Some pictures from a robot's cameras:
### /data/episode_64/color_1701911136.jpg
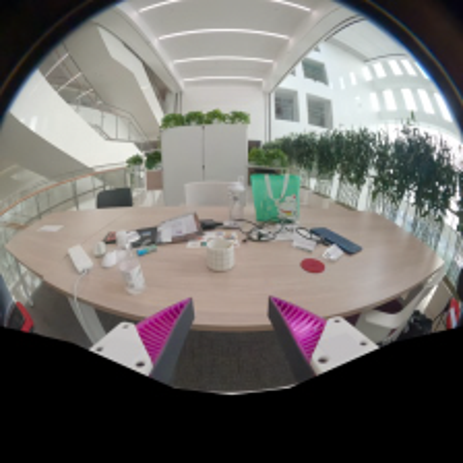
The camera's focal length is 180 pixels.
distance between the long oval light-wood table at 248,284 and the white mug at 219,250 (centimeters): 12.7
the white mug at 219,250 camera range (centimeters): 52.5
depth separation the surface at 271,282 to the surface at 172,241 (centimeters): 23.0
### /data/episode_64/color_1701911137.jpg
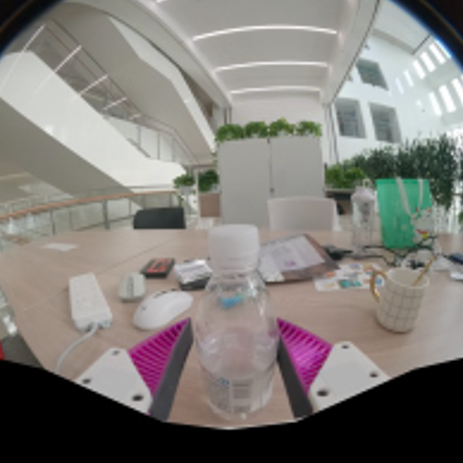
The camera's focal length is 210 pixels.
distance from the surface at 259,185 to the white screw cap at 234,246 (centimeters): 286.1
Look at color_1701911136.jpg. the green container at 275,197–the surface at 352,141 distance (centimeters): 260.0
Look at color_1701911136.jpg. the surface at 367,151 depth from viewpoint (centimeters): 203.6
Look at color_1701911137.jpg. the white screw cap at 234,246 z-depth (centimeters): 11.5
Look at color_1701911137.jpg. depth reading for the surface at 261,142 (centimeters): 273.7
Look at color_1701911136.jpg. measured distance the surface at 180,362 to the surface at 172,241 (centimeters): 100.7
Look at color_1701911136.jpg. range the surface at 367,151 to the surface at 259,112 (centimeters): 560.3
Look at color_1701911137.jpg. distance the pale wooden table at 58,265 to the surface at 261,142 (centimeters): 278.4
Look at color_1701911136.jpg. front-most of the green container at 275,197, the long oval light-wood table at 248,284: long oval light-wood table
